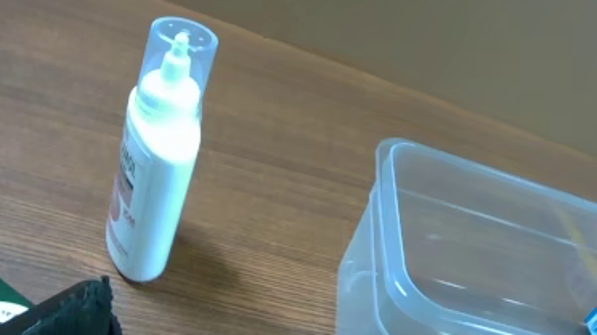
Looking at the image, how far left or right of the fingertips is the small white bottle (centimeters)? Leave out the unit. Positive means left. 9.3
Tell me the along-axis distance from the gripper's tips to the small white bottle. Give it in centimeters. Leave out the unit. 13.6
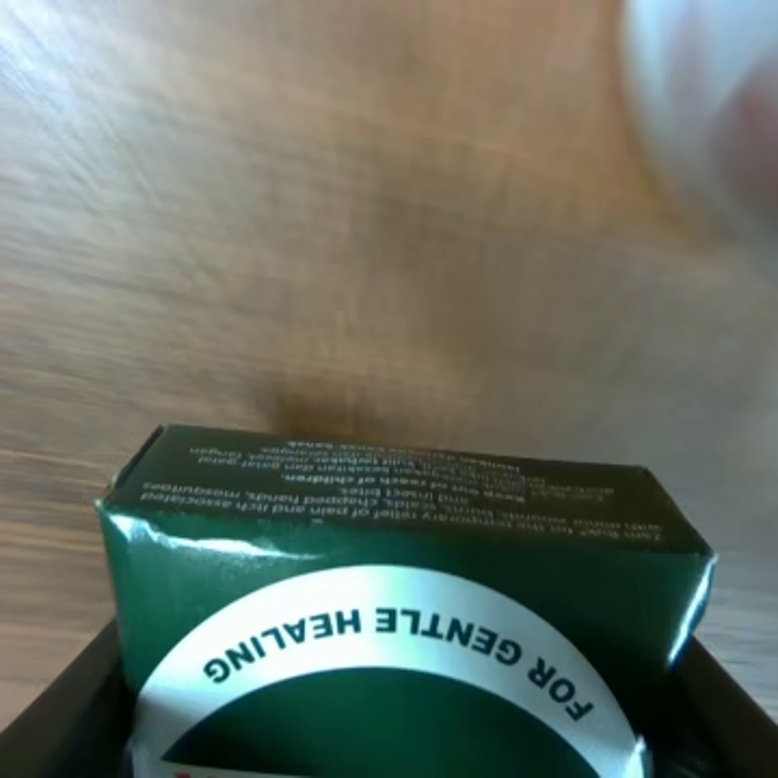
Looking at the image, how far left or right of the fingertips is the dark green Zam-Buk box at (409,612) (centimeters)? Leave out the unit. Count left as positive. -0.2
